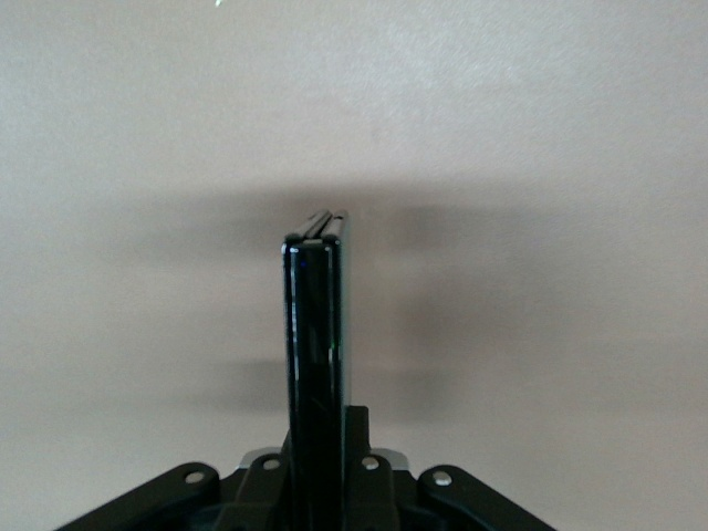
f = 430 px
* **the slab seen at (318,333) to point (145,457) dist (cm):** 18.8
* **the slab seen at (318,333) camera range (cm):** 9.2
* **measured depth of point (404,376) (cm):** 20.2
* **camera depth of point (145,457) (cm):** 22.5
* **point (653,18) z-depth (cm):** 15.5
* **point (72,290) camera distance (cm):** 20.0
